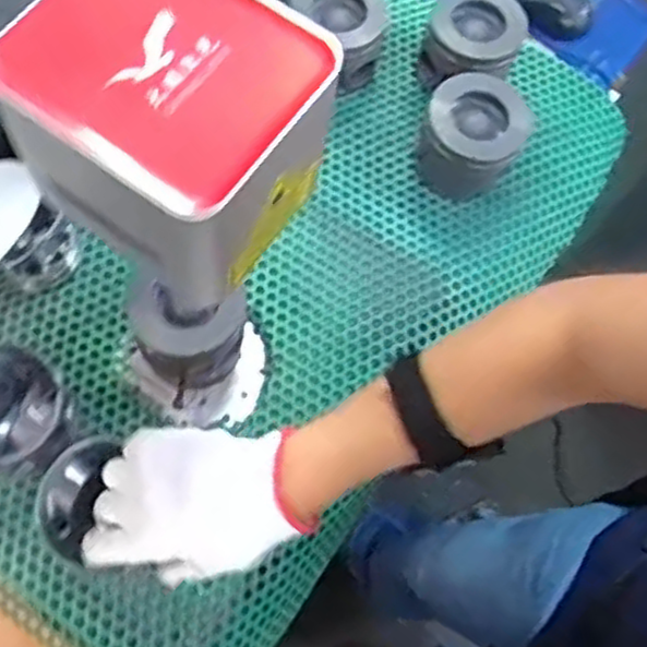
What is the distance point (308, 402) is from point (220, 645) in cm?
19.8

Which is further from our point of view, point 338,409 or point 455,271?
point 455,271

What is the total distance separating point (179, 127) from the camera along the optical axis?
308 mm

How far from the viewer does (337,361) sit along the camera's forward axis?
705mm

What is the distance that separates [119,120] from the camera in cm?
30.4

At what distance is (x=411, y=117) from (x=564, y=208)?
0.18m

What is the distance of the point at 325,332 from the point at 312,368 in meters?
0.04

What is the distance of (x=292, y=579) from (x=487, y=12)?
0.55 metres

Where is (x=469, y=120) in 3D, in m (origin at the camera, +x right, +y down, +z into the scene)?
(0.130, -0.181, 0.728)

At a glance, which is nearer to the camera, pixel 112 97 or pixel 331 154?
pixel 112 97

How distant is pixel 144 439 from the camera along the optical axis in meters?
0.55

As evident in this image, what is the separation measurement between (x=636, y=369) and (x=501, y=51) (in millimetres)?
481

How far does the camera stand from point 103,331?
2.276ft

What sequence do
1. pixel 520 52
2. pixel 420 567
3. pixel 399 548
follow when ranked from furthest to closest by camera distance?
pixel 399 548, pixel 420 567, pixel 520 52

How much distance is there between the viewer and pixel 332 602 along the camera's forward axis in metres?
1.34

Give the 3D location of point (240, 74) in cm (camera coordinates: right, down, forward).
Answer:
(-3.3, -10.0, 32.2)

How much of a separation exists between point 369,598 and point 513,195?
2.570 ft

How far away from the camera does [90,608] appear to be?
618mm

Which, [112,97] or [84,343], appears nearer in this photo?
[112,97]

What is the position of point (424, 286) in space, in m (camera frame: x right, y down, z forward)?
(0.091, -0.034, 0.741)

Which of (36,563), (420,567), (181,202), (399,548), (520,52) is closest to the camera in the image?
(181,202)

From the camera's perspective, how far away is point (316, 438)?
0.49 m

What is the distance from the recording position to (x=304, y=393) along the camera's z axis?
0.69 meters
